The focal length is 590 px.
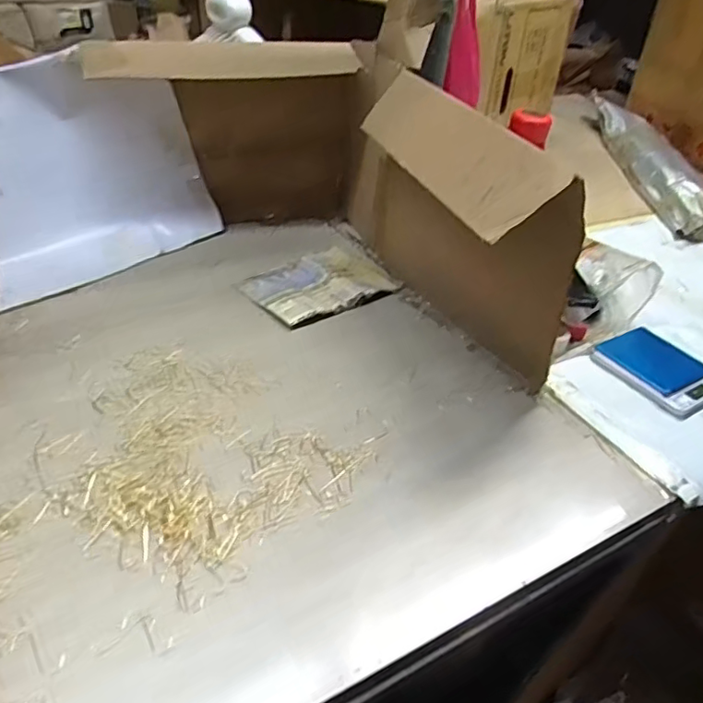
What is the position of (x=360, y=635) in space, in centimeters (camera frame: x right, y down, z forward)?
(0.6, 20.6, 42.8)

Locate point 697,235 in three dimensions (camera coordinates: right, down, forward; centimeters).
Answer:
(68.2, -22.9, 116.6)

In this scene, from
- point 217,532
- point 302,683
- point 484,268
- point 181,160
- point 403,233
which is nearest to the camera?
point 302,683

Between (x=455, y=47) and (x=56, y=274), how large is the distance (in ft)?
2.077

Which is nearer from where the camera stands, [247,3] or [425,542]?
[425,542]

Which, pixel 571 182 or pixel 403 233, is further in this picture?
pixel 403 233

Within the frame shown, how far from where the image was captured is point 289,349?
690 millimetres

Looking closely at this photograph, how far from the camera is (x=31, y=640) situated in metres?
0.403

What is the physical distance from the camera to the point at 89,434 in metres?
0.559

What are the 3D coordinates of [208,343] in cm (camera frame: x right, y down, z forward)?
(-16.7, -0.9, 69.2)

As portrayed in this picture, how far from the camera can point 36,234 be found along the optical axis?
0.806m

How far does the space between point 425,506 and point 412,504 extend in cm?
1.2

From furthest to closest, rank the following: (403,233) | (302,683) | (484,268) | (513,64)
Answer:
(513,64) > (403,233) > (484,268) > (302,683)

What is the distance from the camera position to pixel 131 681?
38.7cm

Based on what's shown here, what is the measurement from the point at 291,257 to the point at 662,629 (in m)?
0.912

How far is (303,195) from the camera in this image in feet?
3.245

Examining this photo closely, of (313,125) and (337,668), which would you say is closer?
(337,668)

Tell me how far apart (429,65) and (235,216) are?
39.2 centimetres

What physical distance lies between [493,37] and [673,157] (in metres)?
0.535

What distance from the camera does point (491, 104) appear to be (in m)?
1.191

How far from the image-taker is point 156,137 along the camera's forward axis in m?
0.881

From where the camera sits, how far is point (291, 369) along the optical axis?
664 mm

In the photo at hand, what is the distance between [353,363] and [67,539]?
1.121 feet
